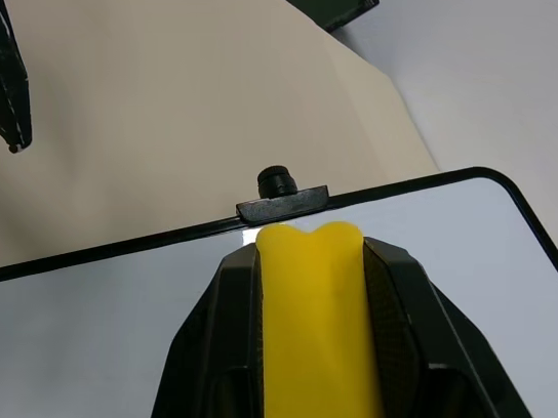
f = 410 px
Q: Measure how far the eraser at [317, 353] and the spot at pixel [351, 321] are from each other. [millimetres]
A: 11 millimetres.
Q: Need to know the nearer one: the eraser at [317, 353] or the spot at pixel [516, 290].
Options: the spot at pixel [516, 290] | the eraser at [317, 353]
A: the eraser at [317, 353]
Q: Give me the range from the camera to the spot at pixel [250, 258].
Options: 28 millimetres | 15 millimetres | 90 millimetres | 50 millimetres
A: 90 millimetres
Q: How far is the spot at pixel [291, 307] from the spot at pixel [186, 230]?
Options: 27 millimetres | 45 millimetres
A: 45 millimetres
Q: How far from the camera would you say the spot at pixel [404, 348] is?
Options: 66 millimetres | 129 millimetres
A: 66 millimetres
